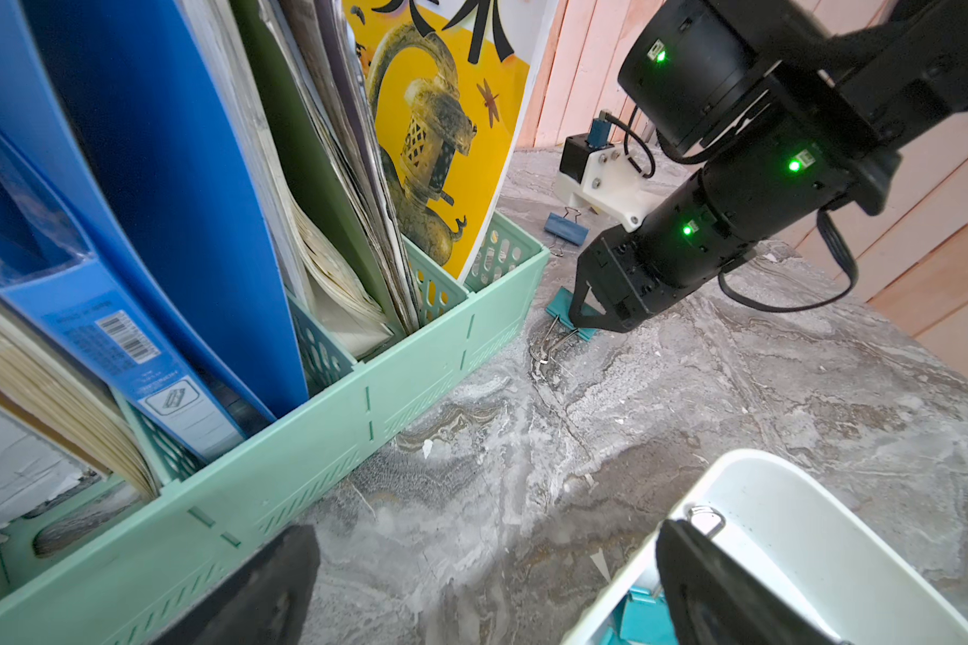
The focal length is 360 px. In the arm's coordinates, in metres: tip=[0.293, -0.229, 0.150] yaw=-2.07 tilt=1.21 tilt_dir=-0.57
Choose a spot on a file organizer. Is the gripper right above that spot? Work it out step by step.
File organizer: at (99, 594)
Spot straight below the gripper: (441, 608)
Error right in the image ~ -0.127 m
Error up in the image ~ -0.005 m (measured in the arm's xy plane; from this camera angle, the point appears above the landing spot)
Image right, in the arm's axes = (cos(yaw), sin(yaw)) = (cos(-2.07), sin(-2.07)) = (-0.479, -0.878)
Image up, in the arm's axes = (-sin(yaw), cos(yaw)) = (0.878, -0.479)
Move = error right * image right + error up * image up = -0.127 * (-0.479, -0.878) + (-0.005) * (0.878, -0.479) = (0.056, 0.114) m
Target = tip + move = (0.293, -0.229) + (0.056, 0.114) = (0.349, -0.115) m
Distance to move = sqrt(0.056**2 + 0.114**2) = 0.127 m
Lined up (within 0.02 m)? 0.127 >= 0.02, so no
